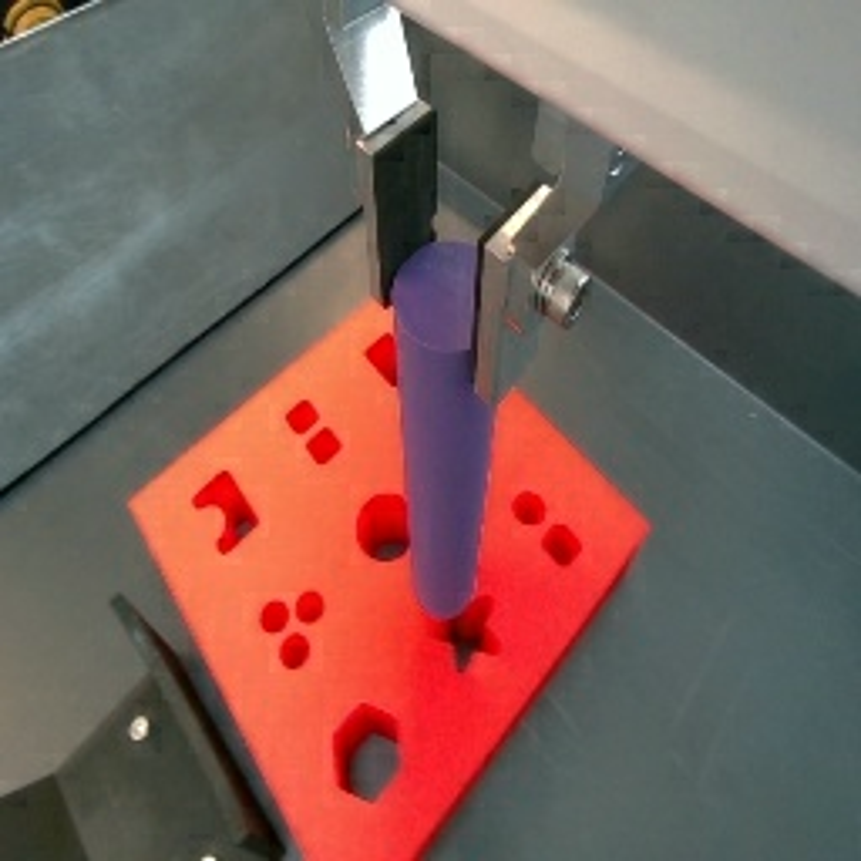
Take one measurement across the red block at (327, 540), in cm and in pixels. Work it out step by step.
Actual size ≈ 22.8 cm
Endpoints: (216, 430), (511, 724)
Size in pixels = √((511 − 216)² + (724 − 430)²) = 416 px
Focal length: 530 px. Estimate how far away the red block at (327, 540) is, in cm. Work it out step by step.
Depth = focal length × actual size ÷ size in pixels = 530 × 22.8 ÷ 416 = 29.0 cm
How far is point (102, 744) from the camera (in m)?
0.30
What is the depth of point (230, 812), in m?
0.23
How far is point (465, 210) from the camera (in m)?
0.52
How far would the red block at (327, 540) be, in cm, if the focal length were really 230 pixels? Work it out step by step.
Depth = focal length × actual size ÷ size in pixels = 230 × 22.8 ÷ 416 = 12.6 cm
